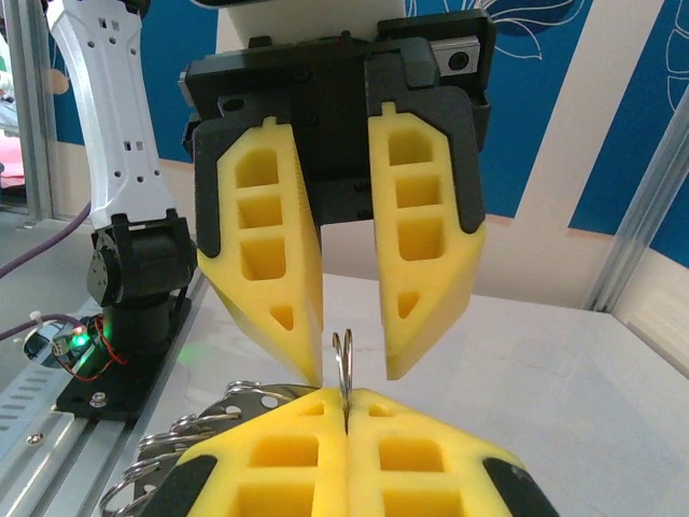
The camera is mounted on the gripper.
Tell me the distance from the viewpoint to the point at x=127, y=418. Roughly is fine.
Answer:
About 0.36 meters
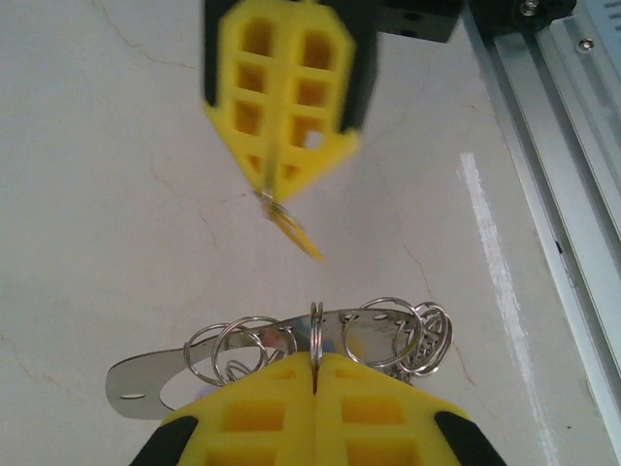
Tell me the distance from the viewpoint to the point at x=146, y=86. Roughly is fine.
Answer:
About 0.33 meters
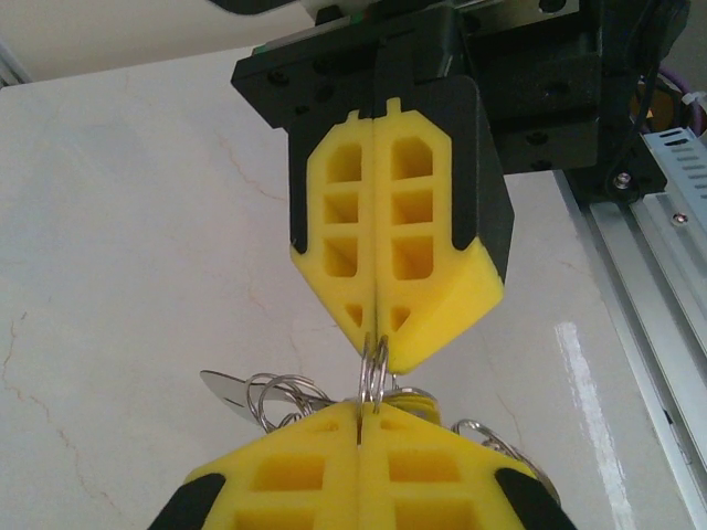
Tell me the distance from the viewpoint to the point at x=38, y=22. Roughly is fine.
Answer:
About 0.63 meters
